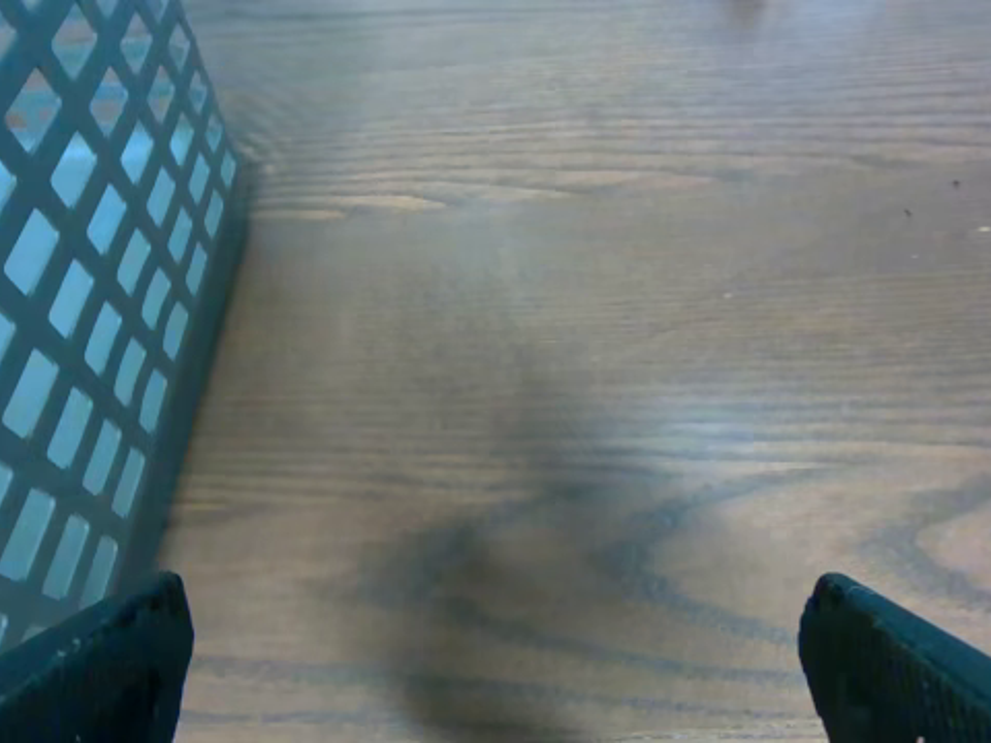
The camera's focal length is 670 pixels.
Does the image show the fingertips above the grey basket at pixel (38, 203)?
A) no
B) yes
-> A
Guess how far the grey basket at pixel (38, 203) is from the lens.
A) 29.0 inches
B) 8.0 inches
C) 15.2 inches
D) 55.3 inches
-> B
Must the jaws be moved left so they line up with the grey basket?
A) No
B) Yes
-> B
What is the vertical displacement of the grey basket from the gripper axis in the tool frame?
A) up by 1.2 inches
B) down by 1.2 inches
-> A
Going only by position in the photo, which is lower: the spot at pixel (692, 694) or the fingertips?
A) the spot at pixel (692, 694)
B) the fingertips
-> A
